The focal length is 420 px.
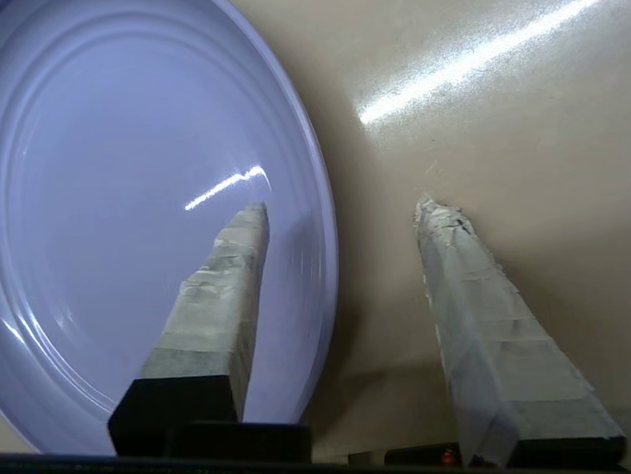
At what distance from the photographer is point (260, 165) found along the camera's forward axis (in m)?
0.14

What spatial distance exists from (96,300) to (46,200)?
48 millimetres

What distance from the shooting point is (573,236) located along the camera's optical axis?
4.46 inches

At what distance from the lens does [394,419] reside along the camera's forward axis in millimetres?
142

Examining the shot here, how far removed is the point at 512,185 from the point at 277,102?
7.2 cm

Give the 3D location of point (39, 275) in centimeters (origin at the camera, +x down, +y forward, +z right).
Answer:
(1.7, 18.4, -12.0)

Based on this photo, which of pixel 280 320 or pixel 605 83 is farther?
pixel 280 320

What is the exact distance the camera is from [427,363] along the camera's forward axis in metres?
0.14

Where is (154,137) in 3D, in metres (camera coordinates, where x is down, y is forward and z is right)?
(-0.036, 0.153, -0.058)

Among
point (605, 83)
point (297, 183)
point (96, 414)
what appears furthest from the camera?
point (96, 414)

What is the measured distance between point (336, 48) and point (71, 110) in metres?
0.11

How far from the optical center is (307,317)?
5.38 inches

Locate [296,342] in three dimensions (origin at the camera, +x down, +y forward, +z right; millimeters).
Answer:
(34, 138, -6)

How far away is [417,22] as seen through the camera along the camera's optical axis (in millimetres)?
119

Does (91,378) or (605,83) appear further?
(91,378)

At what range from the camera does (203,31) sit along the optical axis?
0.455 feet

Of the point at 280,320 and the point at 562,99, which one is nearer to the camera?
the point at 562,99

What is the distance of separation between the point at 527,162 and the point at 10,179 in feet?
0.67

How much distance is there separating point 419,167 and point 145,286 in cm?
11.1

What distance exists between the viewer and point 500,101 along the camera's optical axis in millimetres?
114

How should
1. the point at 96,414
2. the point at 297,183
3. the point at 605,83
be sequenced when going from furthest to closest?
the point at 96,414
the point at 297,183
the point at 605,83

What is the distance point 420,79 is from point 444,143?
0.02 m

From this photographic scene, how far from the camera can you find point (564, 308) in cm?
11.7
